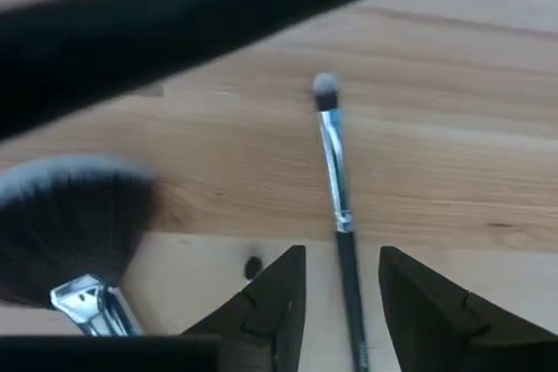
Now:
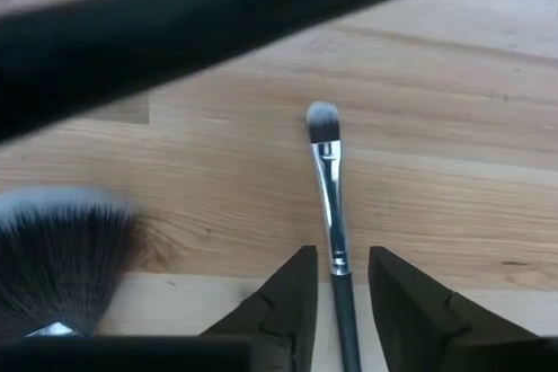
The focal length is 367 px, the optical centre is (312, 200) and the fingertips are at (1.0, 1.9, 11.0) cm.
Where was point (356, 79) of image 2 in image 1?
[358, 53]
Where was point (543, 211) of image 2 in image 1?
[530, 176]
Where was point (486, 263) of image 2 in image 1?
[475, 224]
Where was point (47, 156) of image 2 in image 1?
[75, 127]
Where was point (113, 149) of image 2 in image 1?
[132, 120]
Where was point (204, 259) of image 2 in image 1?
[215, 221]
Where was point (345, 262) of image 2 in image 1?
[348, 220]
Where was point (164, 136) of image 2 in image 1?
[178, 108]
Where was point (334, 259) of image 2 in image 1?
[338, 217]
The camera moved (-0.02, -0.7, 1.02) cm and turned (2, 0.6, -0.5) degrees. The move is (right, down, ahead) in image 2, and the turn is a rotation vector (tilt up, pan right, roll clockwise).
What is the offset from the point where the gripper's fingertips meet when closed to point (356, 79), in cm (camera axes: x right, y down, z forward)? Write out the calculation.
Same point in image 1: (358, 53)
Lens distortion: small
Corrected for the turn = (358, 53) rotated by (-2, -0.6, 0.5) degrees = (355, 68)
Parallax in y = 68 − 79 = -11 px
Pixels from centre = 68 − 200 = -132 px
Depth = (focal length × move down − pixels from centre × move ahead) ÷ parallax = (367 × (-0.7) − (-132) × 1.02) ÷ (-11) = (-256.9 − (-134.64)) ÷ (-11) = -122.26 ÷ (-11) = 11.1 cm
Right of the camera = (x − centre x) × depth ÷ focal length = (356 − 312) × 11.1 ÷ 367 = 1.3 cm
Down from the camera = (y − centre y) × depth ÷ focal length = (79 − 200) × 11.1 ÷ 367 = -3.7 cm
Offset = (right, down, depth) − fingertips = (1.3, -3.7, 11.1) − (1.0, 1.9, 11.0) = (0.3, -5.6, 0.1) cm
Is that point where the fingertips would close? no
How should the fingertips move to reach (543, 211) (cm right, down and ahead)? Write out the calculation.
Same point in image 1: (530, 176)
Lens distortion: small
Corrected for the turn = (530, 176) rotated by (-2, -0.6, 0.5) degrees = (525, 191)
Parallax in y = 191 − 211 = -20 px
Pixels from centre = 191 − 200 = -9 px
Depth = (focal length × move down − pixels from centre × move ahead) ÷ parallax = (367 × (-0.7) − (-9) × 1.02) ÷ (-20) = (-256.9 − (-9.18)) ÷ (-20) = -247.72 ÷ (-20) = 12.4 cm
Right of the camera = (x − centre x) × depth ÷ focal length = (543 − 312) × 12.4 ÷ 367 = 7.8 cm
Down from the camera = (y − centre y) × depth ÷ focal length = (211 − 200) × 12.4 ÷ 367 = 0.4 cm
Offset = (right, down, depth) − fingertips = (7.8, 0.4, 12.4) − (1.0, 1.9, 11.0) = (6.8, -1.5, 1.4) cm
Is that point where the fingertips would close? no
